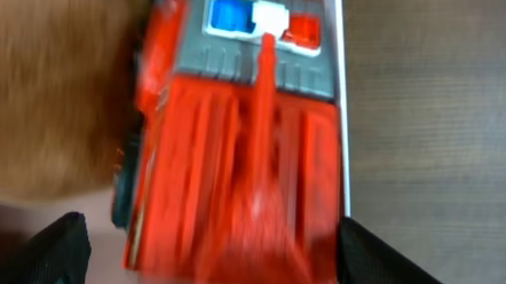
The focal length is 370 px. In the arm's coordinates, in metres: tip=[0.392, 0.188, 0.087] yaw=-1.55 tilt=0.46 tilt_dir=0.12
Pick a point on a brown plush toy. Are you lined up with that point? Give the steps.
Brown plush toy: pixel (18, 64)
Going straight down, the gripper lands at: (206, 232)
Error right in the picture ≈ -0.064 m
Error up in the picture ≈ 0.045 m
Picture right, in the arm's axes = (cos(yaw), sin(yaw)) = (cos(-1.55), sin(-1.55)) = (0.021, -1.000)
Picture up, in the arm's axes = (-sin(yaw), cos(yaw)) = (1.000, 0.021)
Move = error right × picture right + error up × picture up = -0.064 × (0.021, -1.000) + 0.045 × (1.000, 0.021) = (0.044, 0.065) m
Goal = tip + move = (0.392, 0.188) + (0.044, 0.065) = (0.436, 0.253) m
Distance to move = √(0.044² + 0.065²) = 0.078 m
Lined up (within 0.02 m)? 0.078 ≥ 0.02, so no
